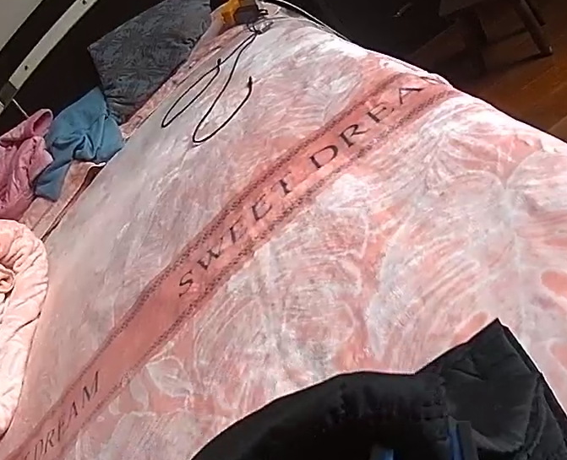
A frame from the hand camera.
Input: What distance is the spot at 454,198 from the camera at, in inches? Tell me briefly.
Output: The spot at 454,198 has a depth from the camera of 16.0 in.
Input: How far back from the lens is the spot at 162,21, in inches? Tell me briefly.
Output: The estimated depth of the spot at 162,21 from the camera is 63.4 in.
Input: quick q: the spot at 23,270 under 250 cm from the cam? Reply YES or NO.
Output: YES
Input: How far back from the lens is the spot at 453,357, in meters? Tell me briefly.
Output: The spot at 453,357 appears at a camera distance of 0.286 m.
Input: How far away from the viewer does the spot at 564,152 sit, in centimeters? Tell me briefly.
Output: The camera is separated from the spot at 564,152 by 36.6 cm.
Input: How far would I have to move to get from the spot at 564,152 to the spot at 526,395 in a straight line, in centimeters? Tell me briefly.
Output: From the spot at 564,152 to the spot at 526,395 it is 22.6 cm.
